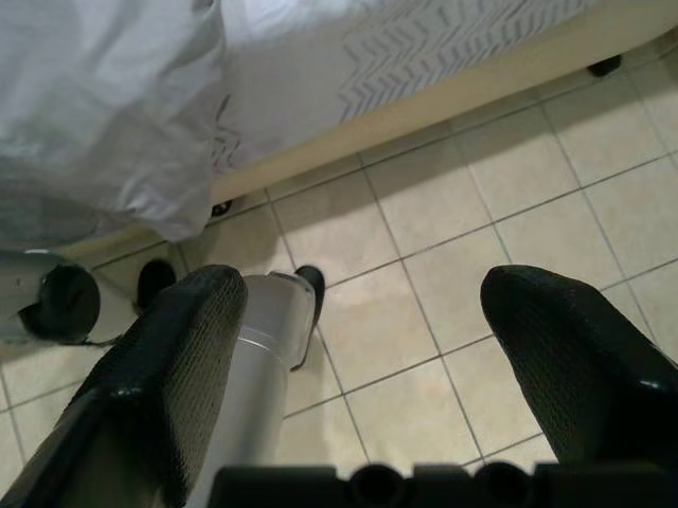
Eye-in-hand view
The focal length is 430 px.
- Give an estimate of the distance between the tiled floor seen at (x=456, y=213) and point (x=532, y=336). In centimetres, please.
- 71.2 centimetres
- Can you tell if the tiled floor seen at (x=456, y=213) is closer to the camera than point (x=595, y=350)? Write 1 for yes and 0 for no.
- 0
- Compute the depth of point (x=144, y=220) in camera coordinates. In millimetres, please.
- 418 millimetres
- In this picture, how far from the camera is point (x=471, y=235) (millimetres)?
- 768 millimetres
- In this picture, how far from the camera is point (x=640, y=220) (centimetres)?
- 79.0 centimetres
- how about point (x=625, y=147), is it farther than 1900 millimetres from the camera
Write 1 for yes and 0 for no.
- 0
